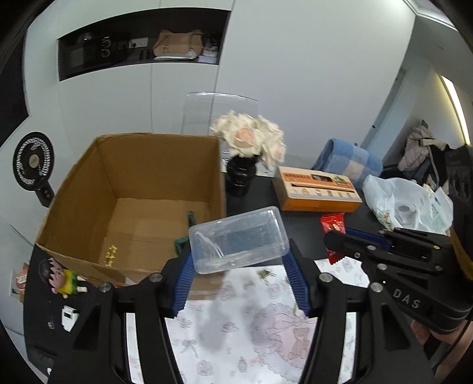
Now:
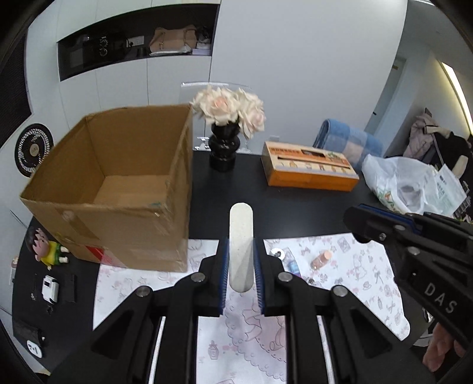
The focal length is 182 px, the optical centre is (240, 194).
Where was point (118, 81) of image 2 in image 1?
[120, 85]
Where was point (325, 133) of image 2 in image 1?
[329, 152]
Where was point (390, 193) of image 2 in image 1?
[388, 214]
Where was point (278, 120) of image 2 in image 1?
hidden
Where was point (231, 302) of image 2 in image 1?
[255, 322]
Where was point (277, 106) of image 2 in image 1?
[280, 119]
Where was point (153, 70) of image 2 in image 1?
[158, 76]
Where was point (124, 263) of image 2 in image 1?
hidden
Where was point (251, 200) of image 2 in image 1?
hidden
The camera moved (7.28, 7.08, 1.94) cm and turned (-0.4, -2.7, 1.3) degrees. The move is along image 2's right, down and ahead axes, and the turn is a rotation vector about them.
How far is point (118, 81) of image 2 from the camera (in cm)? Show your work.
Same point in image 1: (120, 85)
Lens distortion: too large to triangulate
Depth by eye ≈ 85.6 cm
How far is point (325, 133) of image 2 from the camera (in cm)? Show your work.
Same point in image 1: (329, 152)
Lens distortion: too large to triangulate
Depth by eye ≈ 78.5 cm
